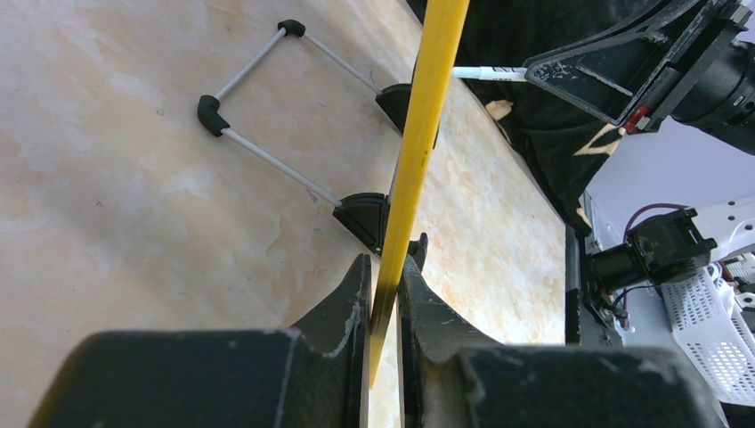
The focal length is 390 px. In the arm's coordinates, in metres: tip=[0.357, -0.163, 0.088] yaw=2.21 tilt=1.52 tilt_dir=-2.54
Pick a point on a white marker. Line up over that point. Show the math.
White marker: at (481, 73)
Going straight down, the gripper lands at: (283, 324)
Gap right in the picture ~ 0.088 m
Gap up in the picture ~ 0.201 m
Picture right, in the arm's axes = (cos(yaw), sin(yaw)) = (cos(2.21), sin(2.21)) = (-0.597, 0.803)
Picture up, in the arm's axes = (-sin(yaw), cos(yaw)) = (-0.803, -0.597)
Move = gap right * picture right + gap up * picture up = 0.088 * (-0.597, 0.803) + 0.201 * (-0.803, -0.597) = (-0.214, -0.049) m
New position = tip + move = (0.357, -0.163) + (-0.214, -0.049) = (0.143, -0.212) m
Length of the move = sqrt((-0.214)**2 + (-0.049)**2) = 0.220 m
Lined up to begin with (within 0.02 m)? 0.220 >= 0.02, so no
